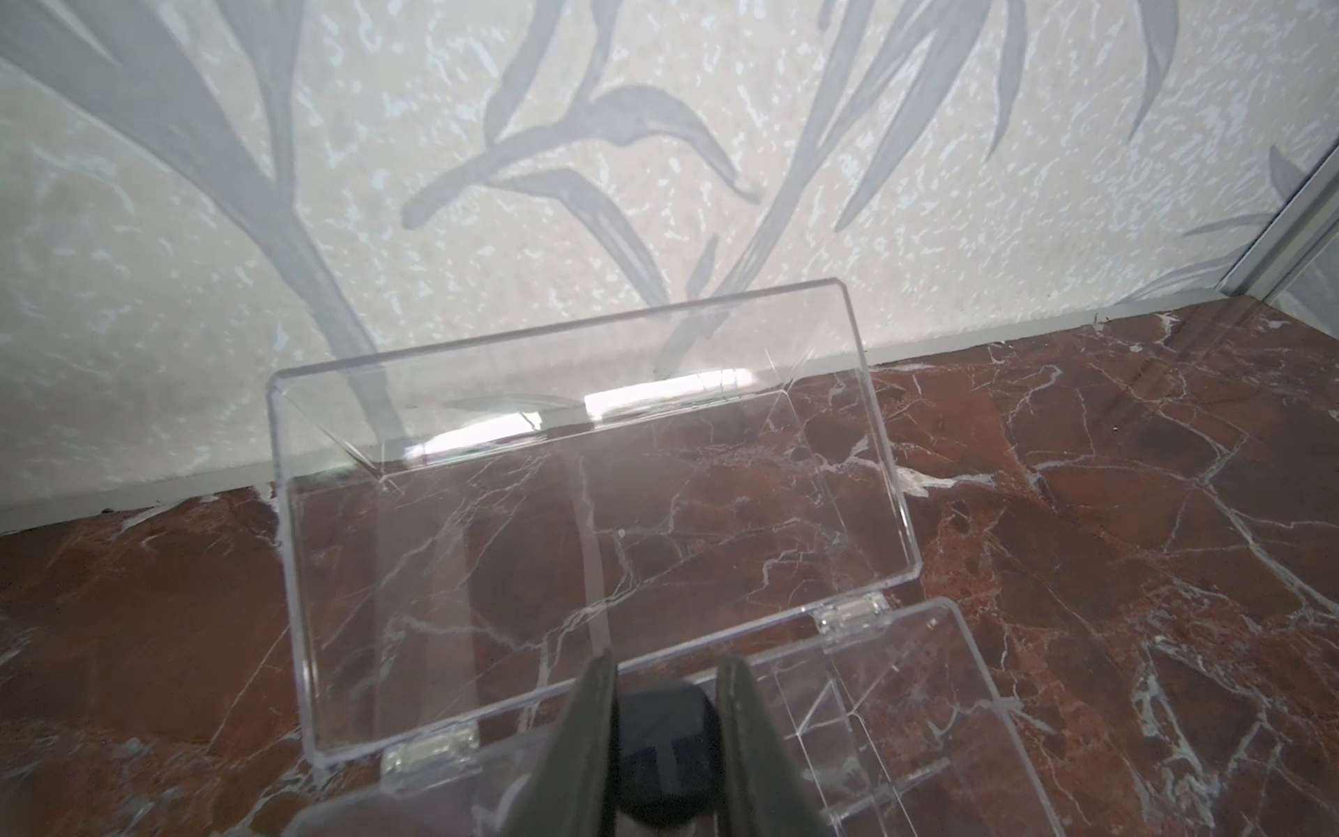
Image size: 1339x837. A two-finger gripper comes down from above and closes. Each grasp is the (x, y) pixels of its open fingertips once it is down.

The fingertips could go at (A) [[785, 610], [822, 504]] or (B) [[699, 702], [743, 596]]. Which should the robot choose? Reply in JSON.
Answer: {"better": "B", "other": "finger_hits_object"}

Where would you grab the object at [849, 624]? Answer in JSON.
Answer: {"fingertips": [[767, 610], [799, 720]]}

